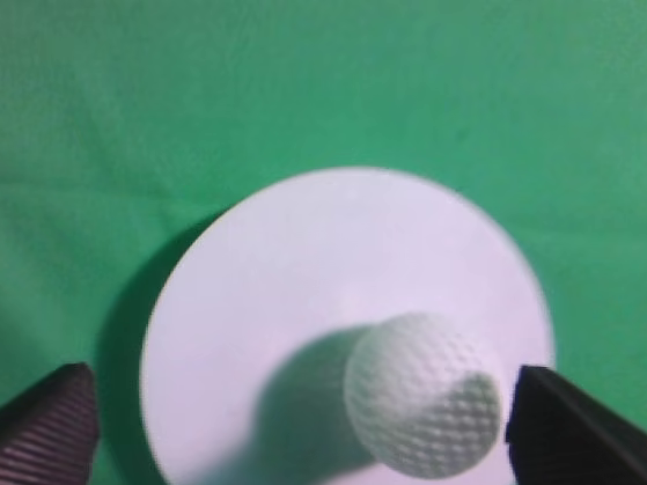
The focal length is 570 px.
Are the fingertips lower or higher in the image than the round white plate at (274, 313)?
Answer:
Lower
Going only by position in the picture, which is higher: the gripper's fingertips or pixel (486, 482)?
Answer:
The gripper's fingertips
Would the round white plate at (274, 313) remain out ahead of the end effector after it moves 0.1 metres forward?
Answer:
Nope
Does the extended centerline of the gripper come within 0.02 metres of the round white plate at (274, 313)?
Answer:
Yep
